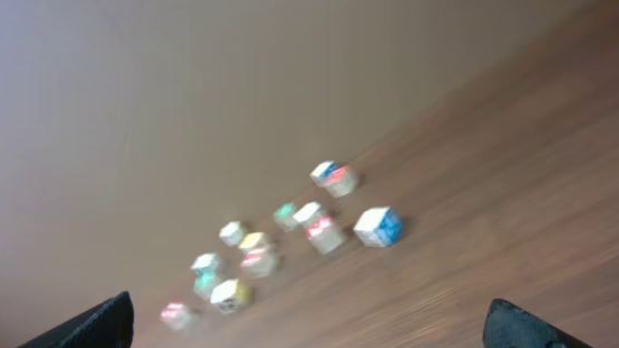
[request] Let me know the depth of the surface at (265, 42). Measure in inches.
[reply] 21.6 in
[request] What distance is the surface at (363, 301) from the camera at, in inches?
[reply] 13.9 in
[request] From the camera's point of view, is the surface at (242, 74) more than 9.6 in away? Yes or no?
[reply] yes
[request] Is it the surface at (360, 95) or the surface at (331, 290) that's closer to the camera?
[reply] the surface at (331, 290)
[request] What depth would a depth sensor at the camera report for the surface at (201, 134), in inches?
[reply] 24.2 in
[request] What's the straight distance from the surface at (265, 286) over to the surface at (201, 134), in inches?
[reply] 11.1 in
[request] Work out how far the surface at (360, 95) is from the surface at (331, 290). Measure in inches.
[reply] 12.7 in
